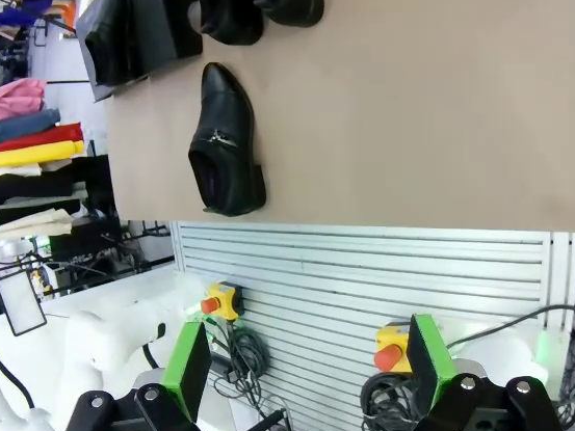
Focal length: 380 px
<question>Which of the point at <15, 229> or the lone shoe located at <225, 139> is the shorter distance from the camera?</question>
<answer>the lone shoe located at <225, 139></answer>
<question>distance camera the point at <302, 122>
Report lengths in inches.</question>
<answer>21.8 inches</answer>
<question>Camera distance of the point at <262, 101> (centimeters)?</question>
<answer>59.8 centimeters</answer>
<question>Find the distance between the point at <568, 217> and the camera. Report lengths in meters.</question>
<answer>0.332 meters</answer>
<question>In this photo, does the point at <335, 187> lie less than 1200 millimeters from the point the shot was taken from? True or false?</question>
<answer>true</answer>
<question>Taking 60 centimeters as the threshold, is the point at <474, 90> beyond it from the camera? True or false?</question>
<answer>false</answer>
